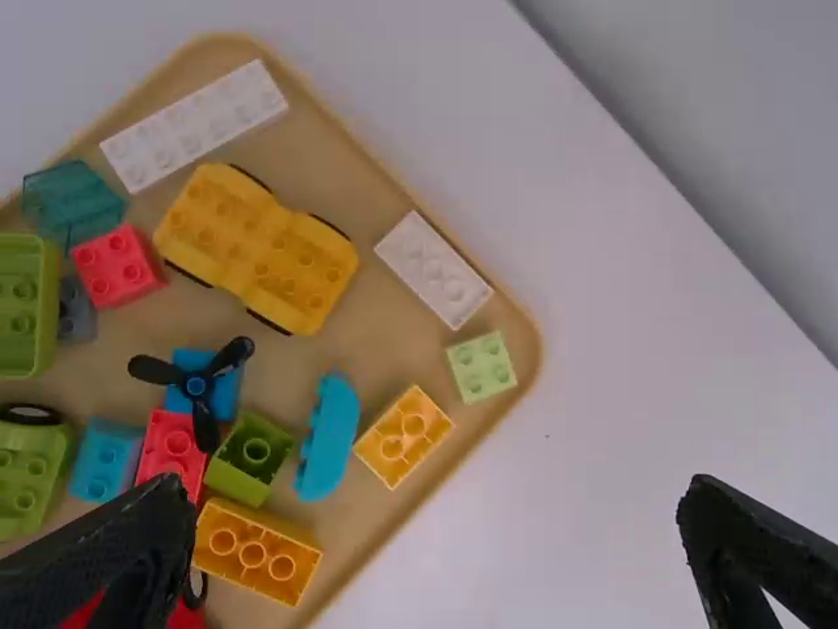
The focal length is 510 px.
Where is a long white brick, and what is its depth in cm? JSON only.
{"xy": [194, 126], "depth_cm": 27.5}
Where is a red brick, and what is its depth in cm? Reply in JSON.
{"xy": [118, 264], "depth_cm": 25.6}
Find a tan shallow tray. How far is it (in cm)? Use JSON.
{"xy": [381, 321], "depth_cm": 29.2}
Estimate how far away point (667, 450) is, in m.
0.317
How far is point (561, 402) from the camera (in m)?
0.309
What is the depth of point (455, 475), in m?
0.297
